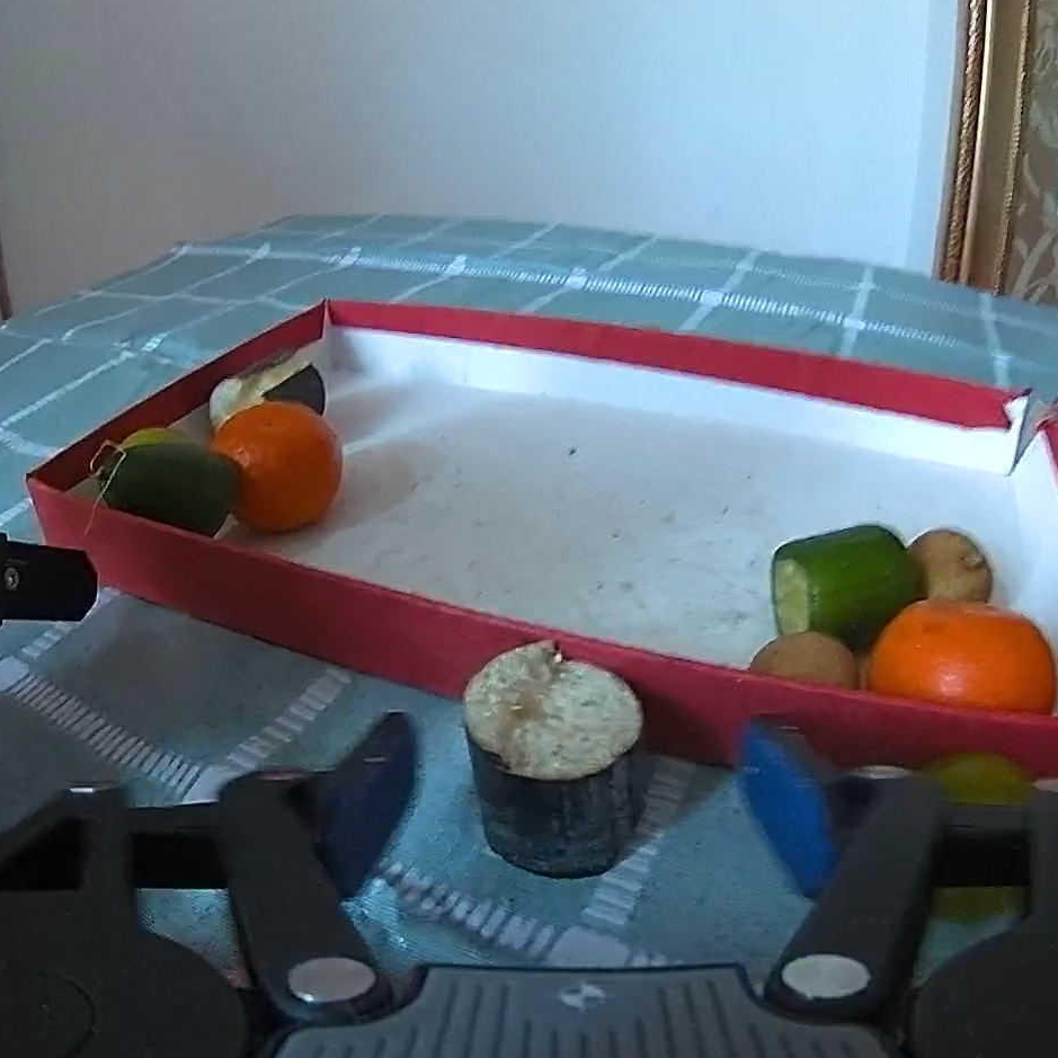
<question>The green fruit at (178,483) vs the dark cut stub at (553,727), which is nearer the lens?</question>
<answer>The dark cut stub</answer>
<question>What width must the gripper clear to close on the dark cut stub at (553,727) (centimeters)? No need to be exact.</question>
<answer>3 centimeters</answer>
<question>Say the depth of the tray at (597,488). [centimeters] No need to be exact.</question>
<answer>29 centimeters</answer>
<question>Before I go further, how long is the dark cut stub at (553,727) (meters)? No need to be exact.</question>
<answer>0.05 meters</answer>
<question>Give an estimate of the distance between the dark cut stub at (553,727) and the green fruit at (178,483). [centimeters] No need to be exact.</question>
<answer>13 centimeters</answer>
